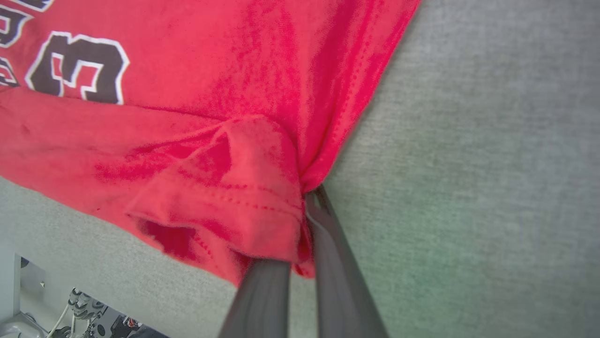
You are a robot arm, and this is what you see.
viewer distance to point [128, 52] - 0.12 meters
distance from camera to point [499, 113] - 0.08 meters
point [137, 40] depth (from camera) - 0.11 meters
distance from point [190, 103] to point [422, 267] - 0.12 meters
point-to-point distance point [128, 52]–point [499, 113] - 0.17 meters
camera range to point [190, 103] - 0.11 meters
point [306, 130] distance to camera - 0.09 meters
